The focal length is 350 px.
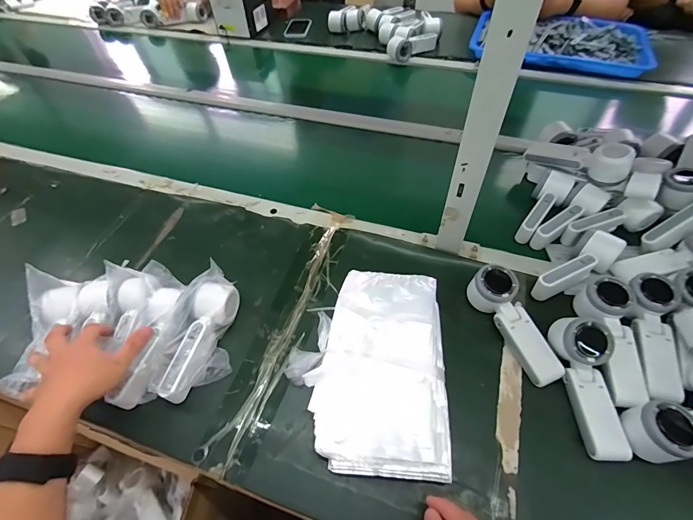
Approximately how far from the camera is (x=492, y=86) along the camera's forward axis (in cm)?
36.6

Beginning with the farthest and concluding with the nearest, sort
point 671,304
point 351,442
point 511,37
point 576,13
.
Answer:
point 576,13 > point 671,304 > point 351,442 > point 511,37

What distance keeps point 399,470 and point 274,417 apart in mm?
164

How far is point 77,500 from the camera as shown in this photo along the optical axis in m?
0.70

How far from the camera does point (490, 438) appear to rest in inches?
16.91

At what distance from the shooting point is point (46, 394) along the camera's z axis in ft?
1.21

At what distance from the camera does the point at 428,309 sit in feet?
1.59

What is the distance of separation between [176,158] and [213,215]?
4.700ft

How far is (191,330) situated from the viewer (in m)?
0.48

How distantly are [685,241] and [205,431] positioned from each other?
0.75 m

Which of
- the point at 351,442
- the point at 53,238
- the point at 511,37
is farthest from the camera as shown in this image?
the point at 53,238

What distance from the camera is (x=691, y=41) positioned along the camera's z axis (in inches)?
41.13

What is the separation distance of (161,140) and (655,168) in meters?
1.96

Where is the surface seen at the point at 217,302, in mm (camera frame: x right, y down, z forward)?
(-180, 59, 492)

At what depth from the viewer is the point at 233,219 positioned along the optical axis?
0.66m

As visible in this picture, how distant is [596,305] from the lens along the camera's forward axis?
0.48 meters

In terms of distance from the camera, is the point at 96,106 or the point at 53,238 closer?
the point at 53,238

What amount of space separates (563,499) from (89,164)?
1065mm

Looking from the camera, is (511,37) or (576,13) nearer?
(511,37)

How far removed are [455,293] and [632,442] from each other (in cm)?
26.5

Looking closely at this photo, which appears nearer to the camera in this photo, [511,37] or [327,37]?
[511,37]

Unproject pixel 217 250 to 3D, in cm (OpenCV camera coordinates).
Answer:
(-22.8, -1.7, 62.2)

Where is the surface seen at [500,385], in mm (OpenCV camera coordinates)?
(203, 165, 466)
